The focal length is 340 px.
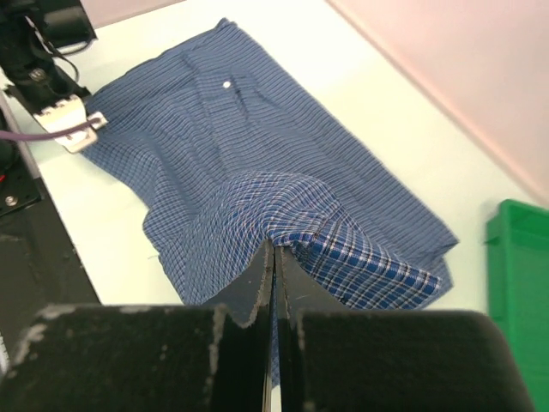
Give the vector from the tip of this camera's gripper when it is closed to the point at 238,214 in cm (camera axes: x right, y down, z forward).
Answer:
(-1.8, -1.3, 1.8)

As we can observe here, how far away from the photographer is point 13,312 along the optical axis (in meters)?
0.445

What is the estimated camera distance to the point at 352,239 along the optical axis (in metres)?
0.148

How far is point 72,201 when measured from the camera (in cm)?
52.8

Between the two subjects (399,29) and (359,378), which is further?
(399,29)

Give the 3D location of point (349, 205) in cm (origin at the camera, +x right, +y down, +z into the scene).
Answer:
(11.9, -0.2, 55.3)

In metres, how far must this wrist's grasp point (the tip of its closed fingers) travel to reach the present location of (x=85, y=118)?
0.414

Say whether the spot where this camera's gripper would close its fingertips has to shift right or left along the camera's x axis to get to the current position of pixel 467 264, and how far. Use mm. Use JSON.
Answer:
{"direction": "right", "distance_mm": 318}

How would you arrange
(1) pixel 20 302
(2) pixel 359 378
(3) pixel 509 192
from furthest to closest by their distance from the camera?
1. (3) pixel 509 192
2. (1) pixel 20 302
3. (2) pixel 359 378

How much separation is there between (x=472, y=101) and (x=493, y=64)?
3.11 inches

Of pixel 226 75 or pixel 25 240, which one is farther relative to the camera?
pixel 226 75

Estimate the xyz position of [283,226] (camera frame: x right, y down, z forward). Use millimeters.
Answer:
(3, 8, 144)

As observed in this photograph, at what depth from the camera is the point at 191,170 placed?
1.817ft

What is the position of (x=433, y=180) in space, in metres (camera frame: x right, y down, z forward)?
(0.290, -0.049, 0.618)

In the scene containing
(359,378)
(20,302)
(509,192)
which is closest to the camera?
(359,378)

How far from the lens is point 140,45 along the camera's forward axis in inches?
27.40

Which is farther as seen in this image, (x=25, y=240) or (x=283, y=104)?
(x=283, y=104)

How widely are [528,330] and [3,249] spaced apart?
80.1cm

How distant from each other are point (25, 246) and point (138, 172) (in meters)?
0.193

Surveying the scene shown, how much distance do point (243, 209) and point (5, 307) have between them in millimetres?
468

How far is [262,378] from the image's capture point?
2.63 inches

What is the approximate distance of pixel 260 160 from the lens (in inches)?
22.59

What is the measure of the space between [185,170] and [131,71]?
249 millimetres

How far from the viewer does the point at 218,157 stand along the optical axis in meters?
0.572

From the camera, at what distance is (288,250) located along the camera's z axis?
129 millimetres

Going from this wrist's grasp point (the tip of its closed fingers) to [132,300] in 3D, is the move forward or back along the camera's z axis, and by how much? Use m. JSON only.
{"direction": "forward", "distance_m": 0.323}

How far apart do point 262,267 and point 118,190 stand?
507mm
